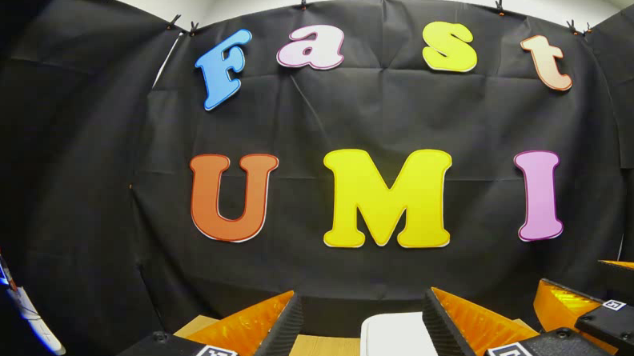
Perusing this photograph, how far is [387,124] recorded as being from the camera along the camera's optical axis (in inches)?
26.95

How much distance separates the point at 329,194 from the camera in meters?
0.687

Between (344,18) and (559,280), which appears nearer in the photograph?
(559,280)

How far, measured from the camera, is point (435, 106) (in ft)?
2.173

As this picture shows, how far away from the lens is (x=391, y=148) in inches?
26.51

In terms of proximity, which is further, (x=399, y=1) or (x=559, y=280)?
(x=399, y=1)

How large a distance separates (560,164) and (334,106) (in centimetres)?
71.9

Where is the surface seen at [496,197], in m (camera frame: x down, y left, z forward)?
(0.058, -0.497, 0.585)

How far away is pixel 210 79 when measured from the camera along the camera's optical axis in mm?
801

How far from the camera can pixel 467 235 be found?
60.0cm

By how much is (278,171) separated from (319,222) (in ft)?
0.657

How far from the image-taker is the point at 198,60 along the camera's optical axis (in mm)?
822

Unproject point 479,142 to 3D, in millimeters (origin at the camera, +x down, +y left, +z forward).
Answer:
(-126, -463, 625)

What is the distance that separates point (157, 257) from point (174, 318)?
0.913 feet

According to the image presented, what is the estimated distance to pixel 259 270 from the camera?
688 mm

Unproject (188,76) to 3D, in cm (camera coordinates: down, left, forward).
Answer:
(-43.6, 51.2, 82.7)

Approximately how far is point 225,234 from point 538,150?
0.983 meters

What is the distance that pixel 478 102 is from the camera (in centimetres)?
63.4

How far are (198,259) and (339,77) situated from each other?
2.543 feet

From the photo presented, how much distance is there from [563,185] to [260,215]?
91.3cm
